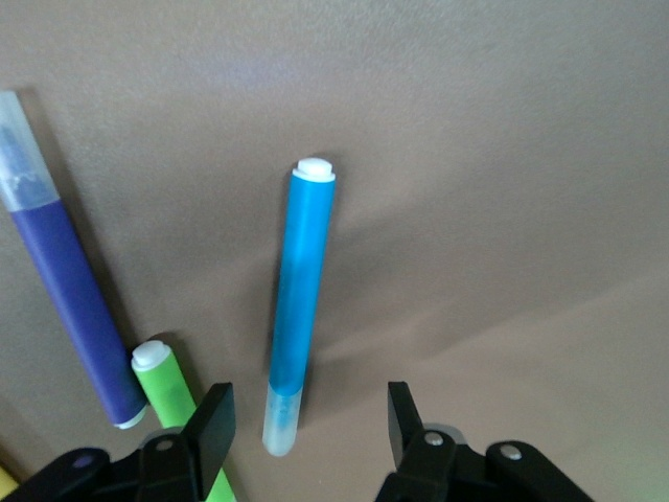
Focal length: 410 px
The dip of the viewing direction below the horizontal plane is 67°.
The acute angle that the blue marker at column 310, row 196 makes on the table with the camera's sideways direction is 81°.
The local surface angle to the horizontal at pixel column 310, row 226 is 12°.
